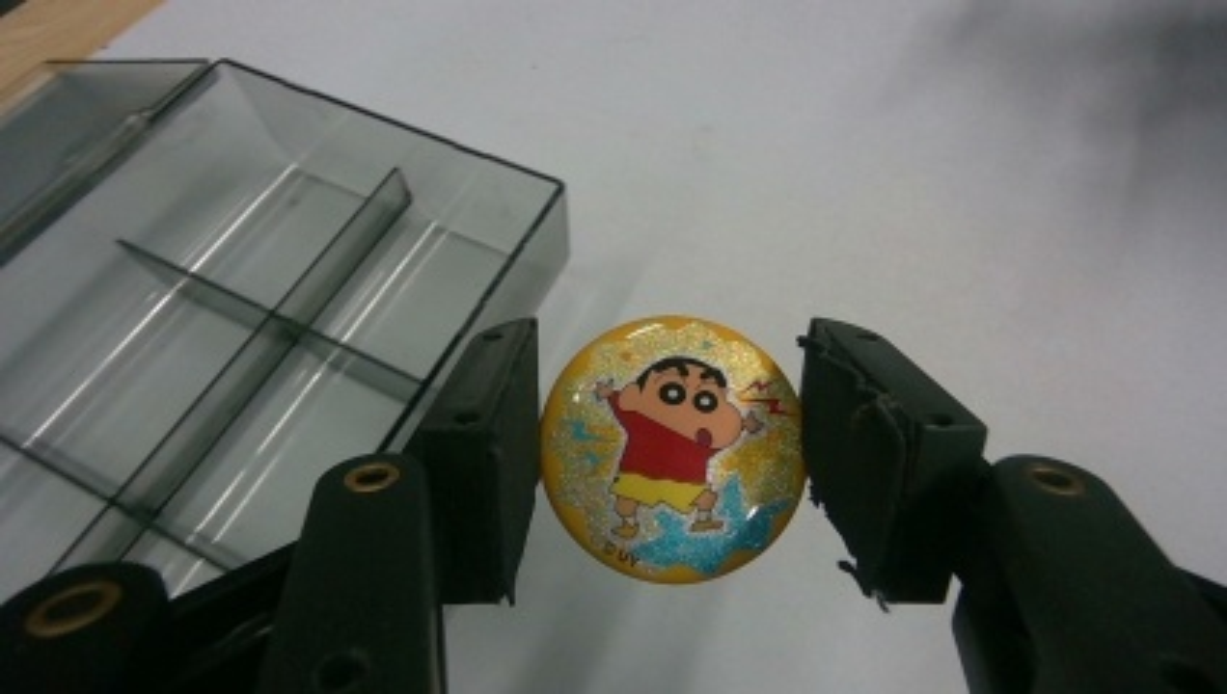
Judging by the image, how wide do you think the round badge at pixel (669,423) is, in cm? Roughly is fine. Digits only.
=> 4
